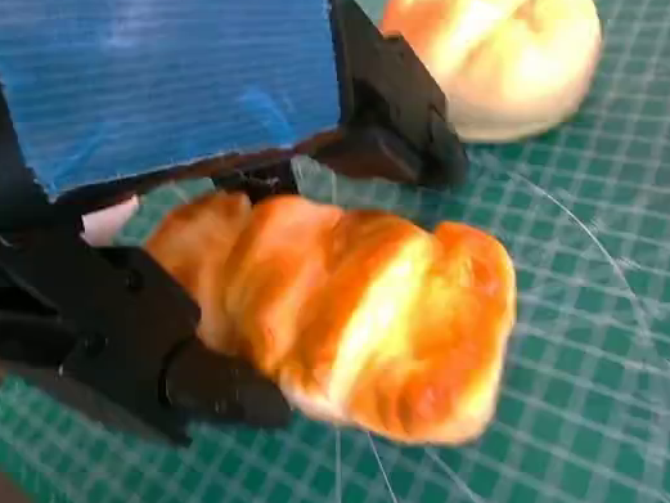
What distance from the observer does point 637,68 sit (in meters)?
0.186

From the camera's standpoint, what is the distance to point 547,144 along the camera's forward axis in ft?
0.592

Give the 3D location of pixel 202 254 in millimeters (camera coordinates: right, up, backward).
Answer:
(-32, -1, -121)

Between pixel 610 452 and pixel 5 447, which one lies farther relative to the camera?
pixel 5 447

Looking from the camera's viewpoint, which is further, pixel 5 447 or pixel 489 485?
pixel 5 447

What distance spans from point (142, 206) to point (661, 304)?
0.204 metres

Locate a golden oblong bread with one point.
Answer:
(362, 310)

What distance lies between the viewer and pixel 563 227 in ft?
0.529

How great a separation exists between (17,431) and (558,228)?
205 mm

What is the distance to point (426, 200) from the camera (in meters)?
0.184

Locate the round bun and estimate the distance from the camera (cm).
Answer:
(502, 40), 15.9 cm

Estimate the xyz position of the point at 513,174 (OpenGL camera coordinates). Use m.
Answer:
(0.062, 0.027, -0.178)

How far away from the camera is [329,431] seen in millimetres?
149

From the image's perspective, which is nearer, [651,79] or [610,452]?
[610,452]

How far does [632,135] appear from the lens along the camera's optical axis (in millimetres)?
172

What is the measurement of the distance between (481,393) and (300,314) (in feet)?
0.140

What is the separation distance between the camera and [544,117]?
0.170 m

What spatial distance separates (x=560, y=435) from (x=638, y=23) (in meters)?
0.164

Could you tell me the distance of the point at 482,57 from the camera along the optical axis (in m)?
0.160
